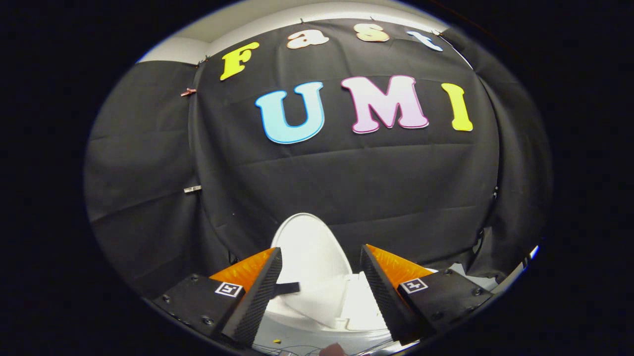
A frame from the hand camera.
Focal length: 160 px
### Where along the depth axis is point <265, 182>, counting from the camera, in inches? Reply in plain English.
Estimated at 28.4 inches.

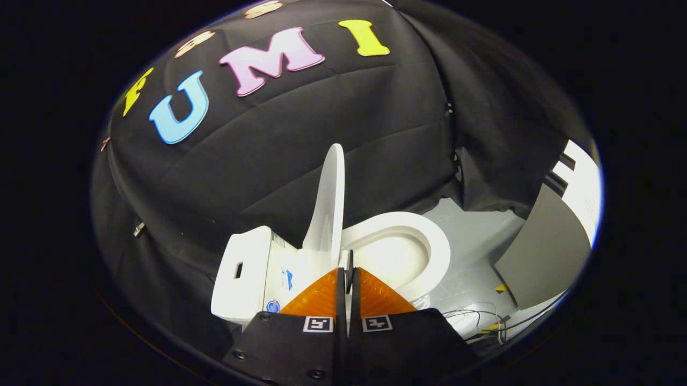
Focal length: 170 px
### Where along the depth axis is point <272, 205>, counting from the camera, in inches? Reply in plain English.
Estimated at 26.9 inches.

